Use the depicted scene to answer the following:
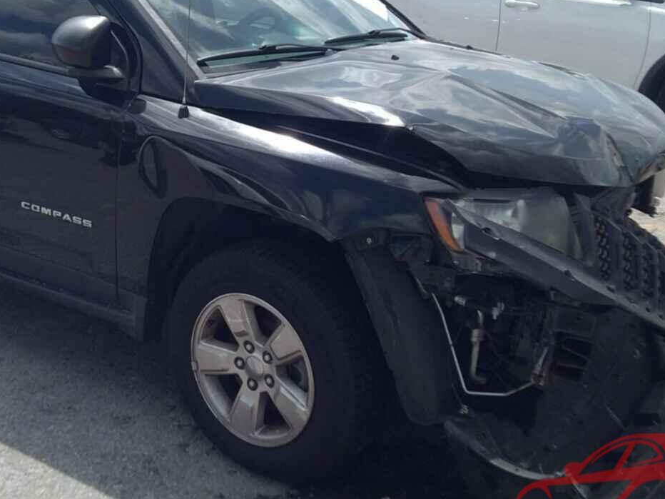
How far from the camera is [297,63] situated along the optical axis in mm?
3545

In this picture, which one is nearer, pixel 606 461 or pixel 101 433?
pixel 606 461

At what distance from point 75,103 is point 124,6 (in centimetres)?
40

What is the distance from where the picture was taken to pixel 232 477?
3.33 meters

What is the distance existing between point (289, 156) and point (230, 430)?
99 cm

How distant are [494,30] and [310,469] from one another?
587cm

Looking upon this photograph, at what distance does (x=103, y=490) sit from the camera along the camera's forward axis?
321cm

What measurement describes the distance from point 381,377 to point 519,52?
575 centimetres

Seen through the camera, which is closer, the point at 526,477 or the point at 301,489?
the point at 526,477

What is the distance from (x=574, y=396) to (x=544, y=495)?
0.47m

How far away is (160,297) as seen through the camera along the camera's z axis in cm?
348

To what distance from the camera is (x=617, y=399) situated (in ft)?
10.5

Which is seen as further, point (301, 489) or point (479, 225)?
point (301, 489)

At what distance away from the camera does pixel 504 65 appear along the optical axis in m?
3.84

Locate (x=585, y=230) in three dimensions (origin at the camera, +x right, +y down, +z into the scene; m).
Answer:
(0.76, -0.06, 3.00)

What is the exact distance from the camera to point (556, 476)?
2.74 metres

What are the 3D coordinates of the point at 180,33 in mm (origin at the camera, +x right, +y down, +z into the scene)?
(-550, -784, 3396)

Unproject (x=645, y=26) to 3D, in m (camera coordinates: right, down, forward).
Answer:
(2.47, -1.78, 7.83)

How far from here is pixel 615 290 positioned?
116 inches

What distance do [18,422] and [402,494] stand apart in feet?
4.73

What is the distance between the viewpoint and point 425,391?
2872 mm
